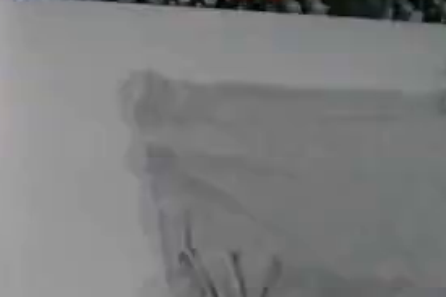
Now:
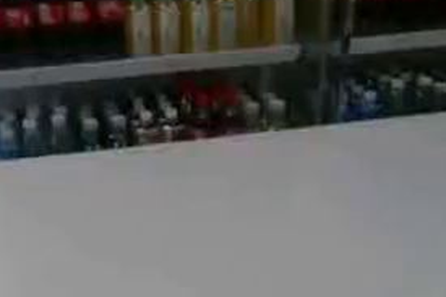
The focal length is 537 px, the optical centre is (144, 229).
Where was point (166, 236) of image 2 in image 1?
[167, 84]
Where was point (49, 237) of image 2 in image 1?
[61, 67]
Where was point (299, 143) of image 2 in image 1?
[317, 30]
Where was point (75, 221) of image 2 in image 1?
[87, 59]
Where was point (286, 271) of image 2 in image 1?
[266, 129]
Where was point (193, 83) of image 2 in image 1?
out of view
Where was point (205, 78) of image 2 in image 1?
out of view
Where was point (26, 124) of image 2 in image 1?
out of view
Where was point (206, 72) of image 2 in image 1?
out of view
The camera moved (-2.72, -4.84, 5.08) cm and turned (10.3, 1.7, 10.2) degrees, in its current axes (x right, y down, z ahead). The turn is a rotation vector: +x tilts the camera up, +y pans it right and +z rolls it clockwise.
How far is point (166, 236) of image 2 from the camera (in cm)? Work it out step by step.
In image 1: (167, 84)
Lens distortion: small
Corrected for the turn = (167, 84) rotated by (-10.3, -1.7, -10.2) degrees = (134, 183)
Shift in y = 183 − 236 = -53 px
Pixels from centre = 183 − 229 = -46 px
Depth = (focal length × move down − pixels from centre × move ahead) / shift = (537 × (-4.84) − (-46) × 5.08) / (-53) = (-2599.08 − (-233.68)) / (-53) = -2365.4 / (-53) = 44.6 cm
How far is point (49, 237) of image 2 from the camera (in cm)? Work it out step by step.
In image 1: (61, 67)
Lens distortion: small
Corrected for the turn = (61, 67) rotated by (-10.3, -1.7, -10.2) degrees = (30, 185)
Shift in y = 185 − 237 = -52 px
Pixels from centre = 185 − 229 = -44 px
Depth = (focal length × move down − pixels from centre × move ahead) / shift = (537 × (-4.84) − (-44) × 5.08) / (-52) = (-2599.08 − (-223.52)) / (-52) = -2375.56 / (-52) = 45.7 cm
